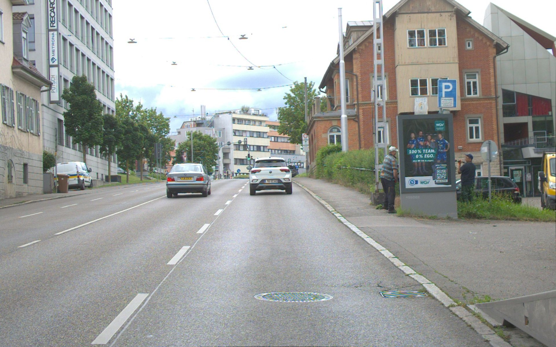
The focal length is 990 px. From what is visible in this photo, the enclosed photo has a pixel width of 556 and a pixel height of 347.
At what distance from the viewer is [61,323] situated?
30.1 feet

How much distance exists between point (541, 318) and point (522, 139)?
71609 mm

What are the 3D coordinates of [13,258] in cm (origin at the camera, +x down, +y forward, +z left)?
(138, 1549, 411)

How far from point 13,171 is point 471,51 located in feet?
129

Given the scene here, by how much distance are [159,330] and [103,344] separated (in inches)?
32.0

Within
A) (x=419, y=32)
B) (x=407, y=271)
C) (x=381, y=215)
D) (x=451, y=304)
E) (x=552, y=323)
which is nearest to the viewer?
(x=552, y=323)

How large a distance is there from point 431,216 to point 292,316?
51.1ft

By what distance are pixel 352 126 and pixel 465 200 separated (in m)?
34.6

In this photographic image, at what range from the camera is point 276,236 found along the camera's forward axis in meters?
19.2

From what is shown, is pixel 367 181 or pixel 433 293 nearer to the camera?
pixel 433 293

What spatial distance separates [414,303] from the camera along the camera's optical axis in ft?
35.0

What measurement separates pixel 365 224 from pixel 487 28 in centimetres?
5335

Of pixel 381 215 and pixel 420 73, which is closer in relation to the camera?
pixel 381 215

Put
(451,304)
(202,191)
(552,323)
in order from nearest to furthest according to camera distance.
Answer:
1. (552,323)
2. (451,304)
3. (202,191)

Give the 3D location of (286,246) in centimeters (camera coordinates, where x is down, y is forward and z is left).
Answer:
(132, 1726, -19)

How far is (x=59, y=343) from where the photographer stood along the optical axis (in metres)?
8.21

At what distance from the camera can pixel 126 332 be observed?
8.75 metres

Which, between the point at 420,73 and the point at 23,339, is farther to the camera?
the point at 420,73

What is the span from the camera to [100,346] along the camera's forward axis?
808 cm

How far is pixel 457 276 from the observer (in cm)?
1258

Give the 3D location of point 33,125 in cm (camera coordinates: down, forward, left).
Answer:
(-221, 4961, 1211)

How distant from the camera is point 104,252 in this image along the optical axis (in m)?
16.2

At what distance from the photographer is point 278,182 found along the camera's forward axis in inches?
1583
